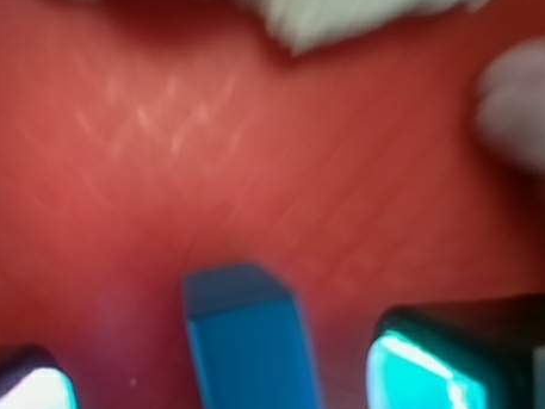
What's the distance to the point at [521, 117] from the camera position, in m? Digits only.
0.079
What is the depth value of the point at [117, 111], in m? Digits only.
0.072
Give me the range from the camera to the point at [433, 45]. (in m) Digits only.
0.091
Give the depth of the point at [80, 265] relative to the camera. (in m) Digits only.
0.068
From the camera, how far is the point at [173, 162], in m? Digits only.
0.074
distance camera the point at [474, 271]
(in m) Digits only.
0.090
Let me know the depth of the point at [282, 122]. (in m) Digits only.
0.081
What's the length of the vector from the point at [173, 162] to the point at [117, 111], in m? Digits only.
0.014
